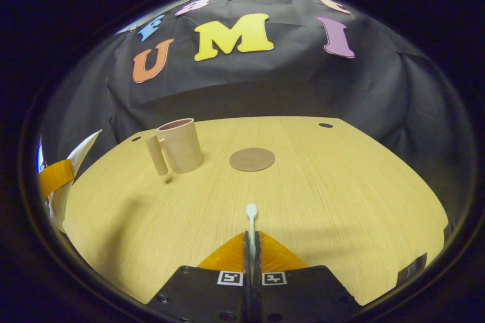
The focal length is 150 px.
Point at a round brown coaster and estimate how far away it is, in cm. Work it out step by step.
Location: (250, 158)
Edges: (229, 159), (274, 159)
Size in the image = 274 - 229 = 45 px
Real size ≈ 9.5 cm
Depth = focal length * real size / size in the image = 150 * 9.5 / 45 = 31.7 cm
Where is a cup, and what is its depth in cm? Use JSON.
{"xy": [173, 142], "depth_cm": 23.1}
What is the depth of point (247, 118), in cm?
60.3
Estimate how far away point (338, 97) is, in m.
0.494
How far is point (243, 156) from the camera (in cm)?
31.4
